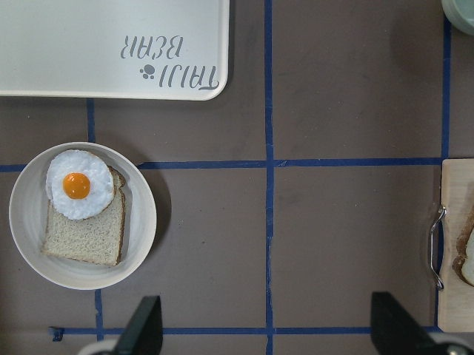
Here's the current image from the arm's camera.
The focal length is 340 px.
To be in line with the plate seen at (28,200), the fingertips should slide 0.297 m left.
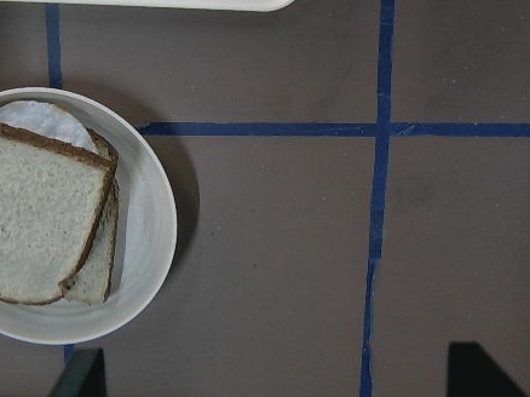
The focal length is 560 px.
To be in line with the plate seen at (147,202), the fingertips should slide 0.077 m left.
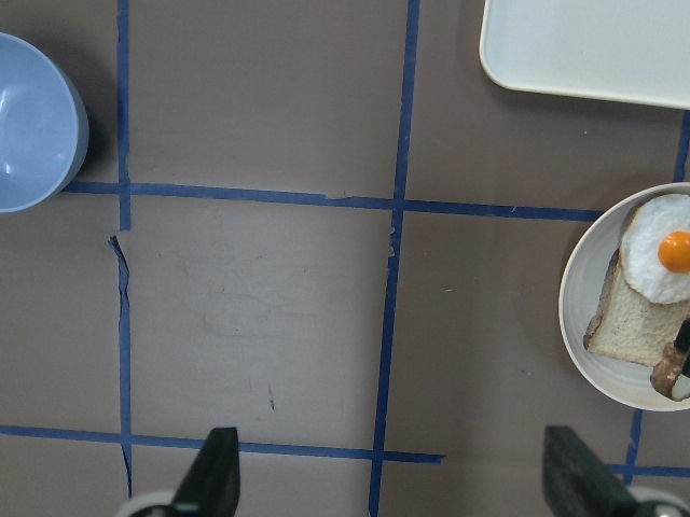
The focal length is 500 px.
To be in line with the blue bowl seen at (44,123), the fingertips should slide 0.270 m left.
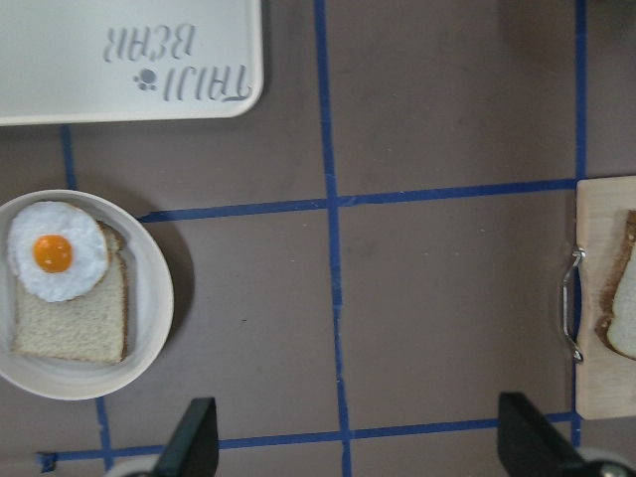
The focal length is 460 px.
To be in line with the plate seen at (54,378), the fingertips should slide 0.256 m left.
